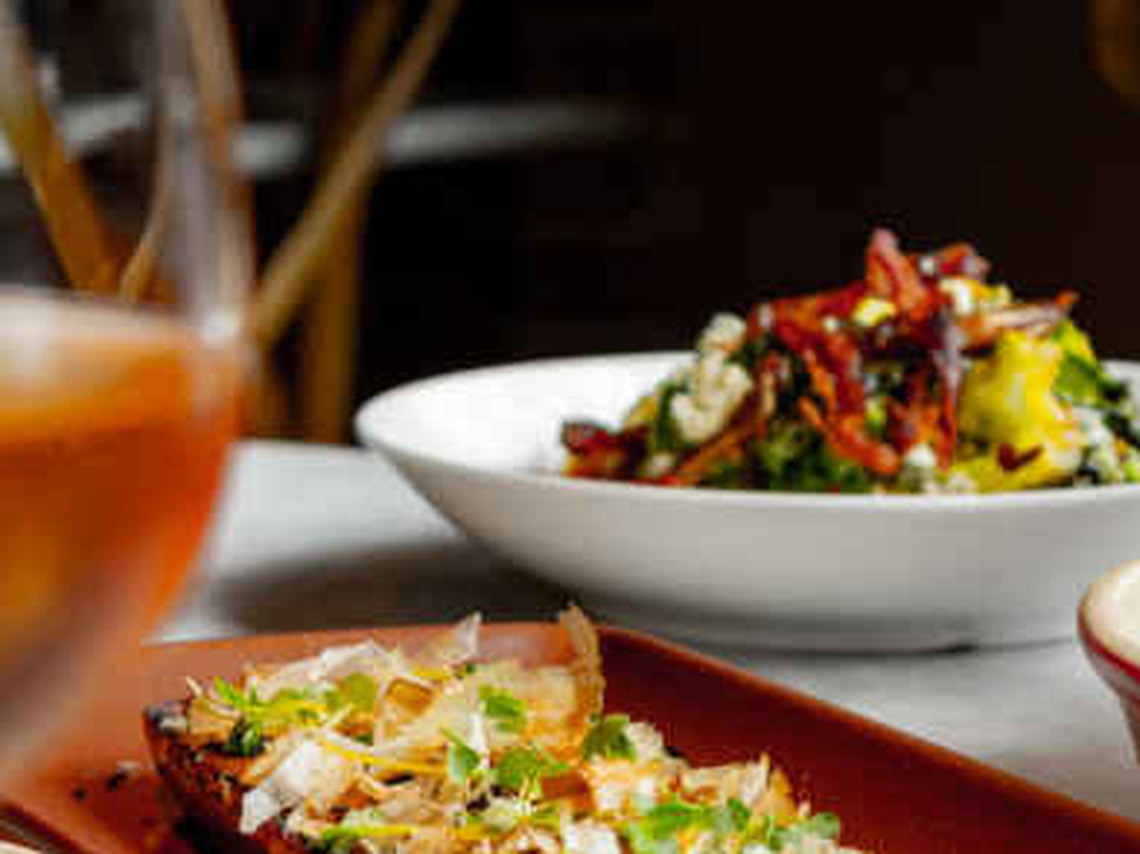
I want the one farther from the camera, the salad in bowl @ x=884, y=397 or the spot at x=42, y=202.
The salad in bowl @ x=884, y=397

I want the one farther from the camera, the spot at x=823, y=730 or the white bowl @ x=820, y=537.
The white bowl @ x=820, y=537

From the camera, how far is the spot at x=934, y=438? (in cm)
82.7 centimetres

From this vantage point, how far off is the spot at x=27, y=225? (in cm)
33.5 centimetres

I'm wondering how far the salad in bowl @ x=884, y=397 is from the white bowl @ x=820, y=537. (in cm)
8.6 centimetres

